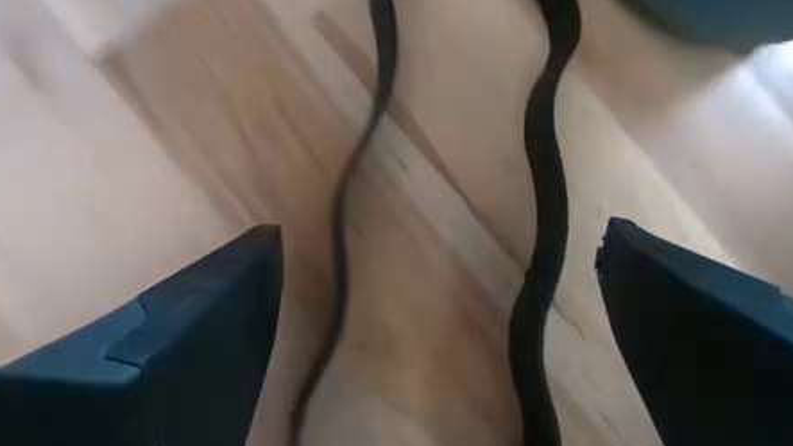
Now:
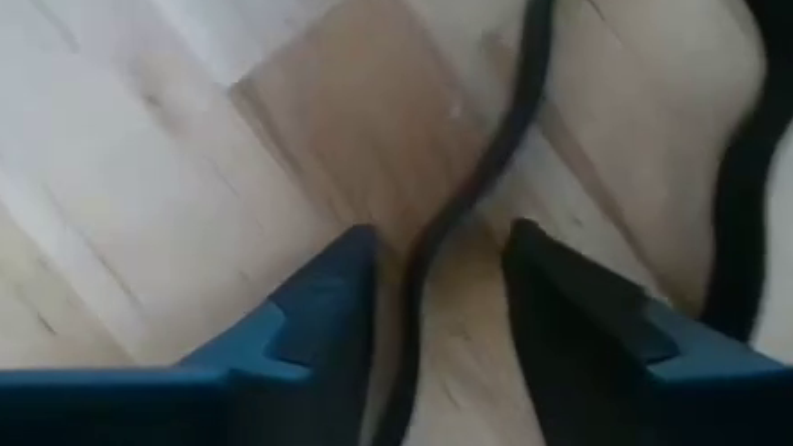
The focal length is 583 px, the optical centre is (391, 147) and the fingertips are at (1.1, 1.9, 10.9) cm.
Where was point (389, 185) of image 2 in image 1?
[240, 140]
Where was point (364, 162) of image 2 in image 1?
[217, 121]
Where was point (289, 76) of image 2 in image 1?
[152, 48]
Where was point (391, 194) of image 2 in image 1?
[242, 148]
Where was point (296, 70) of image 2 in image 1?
[158, 44]
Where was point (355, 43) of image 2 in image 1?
[209, 22]
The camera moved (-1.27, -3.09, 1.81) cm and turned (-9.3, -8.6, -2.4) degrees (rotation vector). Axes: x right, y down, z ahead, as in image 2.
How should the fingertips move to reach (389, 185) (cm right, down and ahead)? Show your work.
In image 1: (240, 140)
Lens distortion: small
Without the rotation = (240, 140) rotated by (9.3, 8.6, 2.4) degrees = (331, 41)
Parallax in y = 41 - 185 = -144 px
Pixels from centre = 41 - 147 = -106 px
Depth = (focal length · move down - pixels from centre · move ahead) / parallax = (583 · (-3.09) - (-106) · 1.81) / (-144) = (-1801.47 - (-191.86)) / (-144) = -1609.61 / (-144) = 11.2 cm
Right of the camera = (x - centre x) · depth / focal length = (389 - 391) · 11.2 / 583 = 0.0 cm
Down from the camera = (y - centre y) · depth / focal length = (185 - 147) · 11.2 / 583 = 0.7 cm
From the fingertips = (right, down, depth) - fingertips = (0.0, 0.7, 11.2) - (1.1, 1.9, 10.9) = (-1.1, -1.2, 0.3) cm
Between the fingers? maybe
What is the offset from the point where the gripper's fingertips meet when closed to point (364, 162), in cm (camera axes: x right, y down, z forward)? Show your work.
In image 1: (217, 121)
Lens distortion: small
Without the rotation = (217, 121) rotated by (9.3, 8.6, 2.4) degrees = (310, 21)
Parallax in y = 21 - 162 = -141 px
Pixels from centre = 21 - 147 = -126 px
Depth = (focal length · move down - pixels from centre · move ahead) / parallax = (583 · (-3.09) - (-126) · 1.81) / (-141) = (-1801.47 - (-228.06)) / (-141) = -1573.41 / (-141) = 11.2 cm
Right of the camera = (x - centre x) · depth / focal length = (364 - 391) · 11.2 / 583 = -0.5 cm
Down from the camera = (y - centre y) · depth / focal length = (162 - 147) · 11.2 / 583 = 0.3 cm
From the fingertips = (right, down, depth) - fingertips = (-0.5, 0.3, 11.2) - (1.1, 1.9, 10.9) = (-1.6, -1.6, 0.3) cm
Between the fingers? maybe
